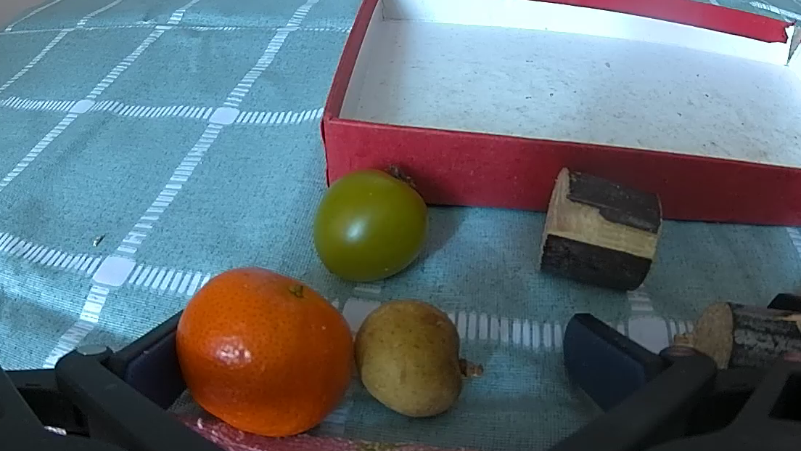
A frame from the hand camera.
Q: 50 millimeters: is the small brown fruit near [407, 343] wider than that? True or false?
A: False
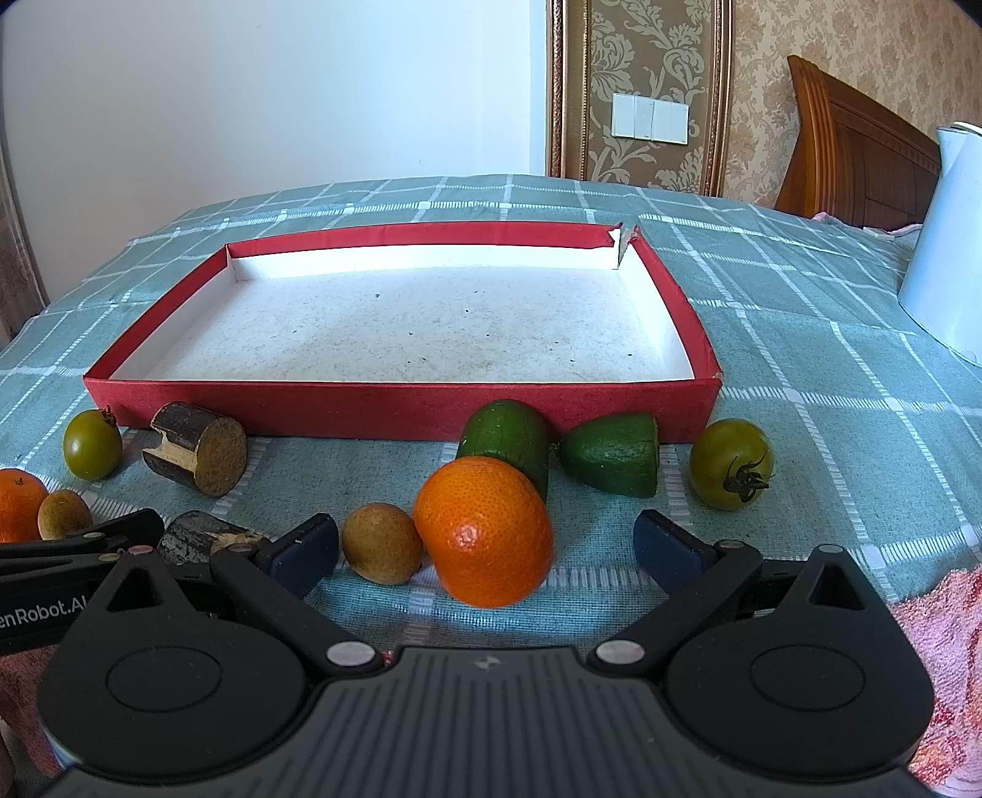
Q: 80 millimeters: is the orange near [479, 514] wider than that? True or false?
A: False
